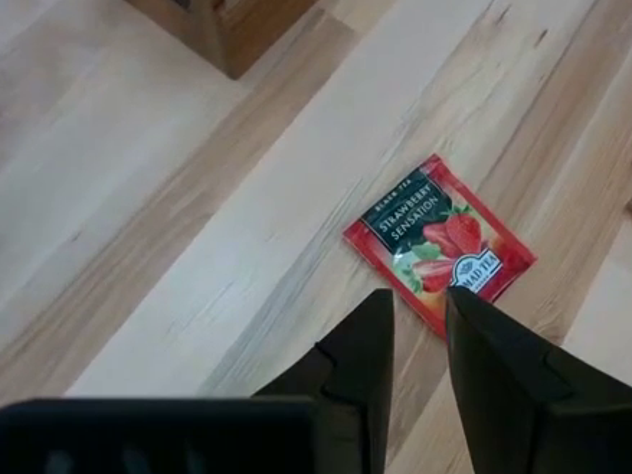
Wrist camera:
The side offset from the fingertips to the red strawberry sachet at (438, 242) works out to 18 millimeters to the right.
The approach depth from the fingertips to the red strawberry sachet at (438, 242) is about 118 millimeters.
